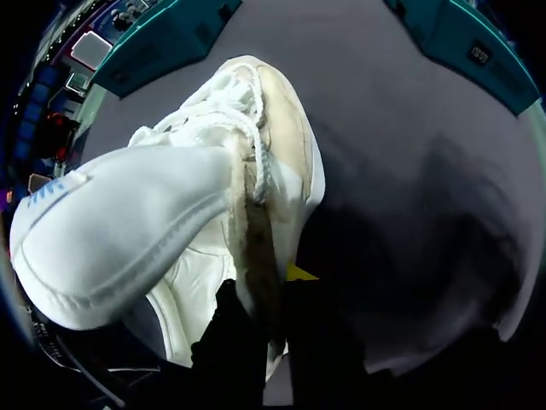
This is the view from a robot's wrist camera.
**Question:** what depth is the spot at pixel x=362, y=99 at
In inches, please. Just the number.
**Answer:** 6.8

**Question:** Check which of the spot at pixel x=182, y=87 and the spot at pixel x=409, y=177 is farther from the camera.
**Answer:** spot at pixel x=182, y=87

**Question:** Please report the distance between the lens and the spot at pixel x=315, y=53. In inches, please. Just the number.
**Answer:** 7.7

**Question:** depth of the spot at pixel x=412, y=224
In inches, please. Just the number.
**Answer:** 5.7

